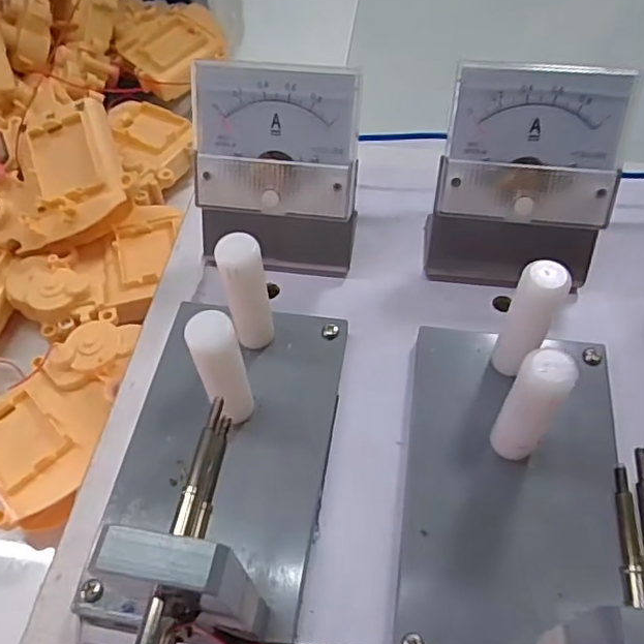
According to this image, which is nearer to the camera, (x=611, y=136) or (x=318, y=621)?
(x=318, y=621)

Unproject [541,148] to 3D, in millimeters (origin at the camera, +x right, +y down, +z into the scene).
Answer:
(83, -65, 228)

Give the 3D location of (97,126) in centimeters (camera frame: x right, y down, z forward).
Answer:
(-12.0, -10.4, 32.0)

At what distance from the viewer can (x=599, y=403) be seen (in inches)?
8.52

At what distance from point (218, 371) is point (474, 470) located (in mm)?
94

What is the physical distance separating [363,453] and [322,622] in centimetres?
5.9

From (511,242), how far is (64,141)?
0.23 meters

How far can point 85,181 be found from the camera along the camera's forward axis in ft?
1.03

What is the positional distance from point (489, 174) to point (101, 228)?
218 millimetres

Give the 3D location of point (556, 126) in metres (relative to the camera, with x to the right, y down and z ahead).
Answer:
(0.087, -0.072, 0.225)

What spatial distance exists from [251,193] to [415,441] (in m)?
0.12

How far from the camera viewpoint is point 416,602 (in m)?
0.18

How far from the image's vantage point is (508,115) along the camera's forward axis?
22.6 centimetres

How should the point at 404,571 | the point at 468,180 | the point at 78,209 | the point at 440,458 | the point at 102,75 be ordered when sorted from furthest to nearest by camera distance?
1. the point at 102,75
2. the point at 78,209
3. the point at 468,180
4. the point at 440,458
5. the point at 404,571

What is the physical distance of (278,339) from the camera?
0.23 meters

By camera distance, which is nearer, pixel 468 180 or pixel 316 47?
pixel 468 180

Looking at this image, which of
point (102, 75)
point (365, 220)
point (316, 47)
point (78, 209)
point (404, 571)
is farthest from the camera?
point (316, 47)

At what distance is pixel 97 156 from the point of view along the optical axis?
0.31 m

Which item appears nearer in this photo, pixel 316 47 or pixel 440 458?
pixel 440 458

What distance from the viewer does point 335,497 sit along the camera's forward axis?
8.25 inches

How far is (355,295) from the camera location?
25.9 cm

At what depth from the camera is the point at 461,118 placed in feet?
0.75

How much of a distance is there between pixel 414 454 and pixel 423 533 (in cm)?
2.8
